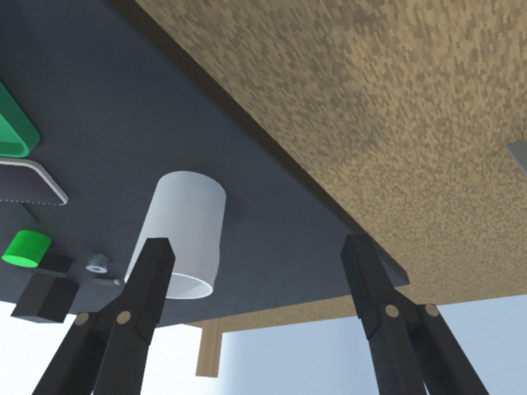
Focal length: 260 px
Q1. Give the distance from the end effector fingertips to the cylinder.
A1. Around 41.8 centimeters to the cylinder.

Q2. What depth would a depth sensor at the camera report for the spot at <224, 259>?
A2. That's 45.3 centimeters.

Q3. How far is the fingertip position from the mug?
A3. The gap is 12.1 centimeters.

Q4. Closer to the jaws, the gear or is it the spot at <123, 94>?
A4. The spot at <123, 94>, it's closer.

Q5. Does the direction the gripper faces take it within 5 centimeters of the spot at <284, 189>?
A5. no

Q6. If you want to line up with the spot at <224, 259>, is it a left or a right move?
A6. Left, I think.

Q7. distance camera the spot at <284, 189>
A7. 29.2 centimeters or so.

